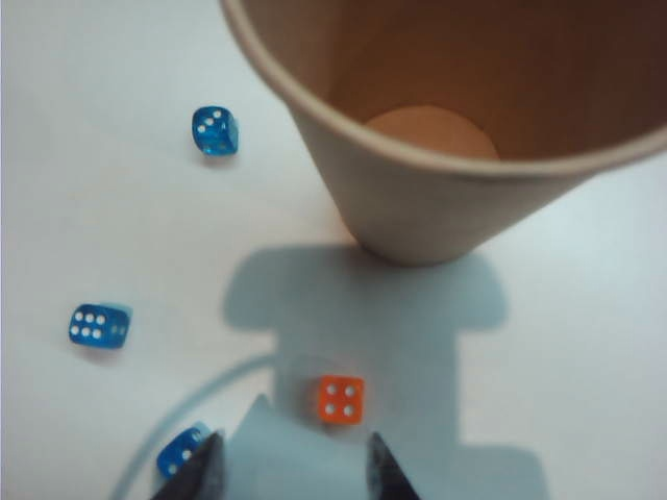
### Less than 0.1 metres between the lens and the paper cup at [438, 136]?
nope

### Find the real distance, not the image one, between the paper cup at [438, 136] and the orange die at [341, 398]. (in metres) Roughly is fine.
0.08 metres

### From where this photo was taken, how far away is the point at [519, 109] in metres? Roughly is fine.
0.13 metres

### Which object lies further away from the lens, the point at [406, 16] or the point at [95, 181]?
the point at [95, 181]

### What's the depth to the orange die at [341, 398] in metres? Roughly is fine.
0.13 metres

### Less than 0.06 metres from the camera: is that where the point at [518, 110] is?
nope

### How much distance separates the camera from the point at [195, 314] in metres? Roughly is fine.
0.14 metres

